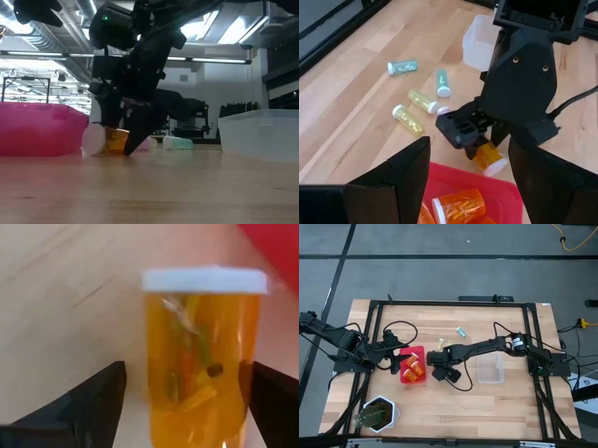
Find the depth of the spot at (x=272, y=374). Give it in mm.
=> 87
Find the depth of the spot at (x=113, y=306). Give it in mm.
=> 103
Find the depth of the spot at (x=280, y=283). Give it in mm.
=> 115
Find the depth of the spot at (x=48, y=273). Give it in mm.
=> 97
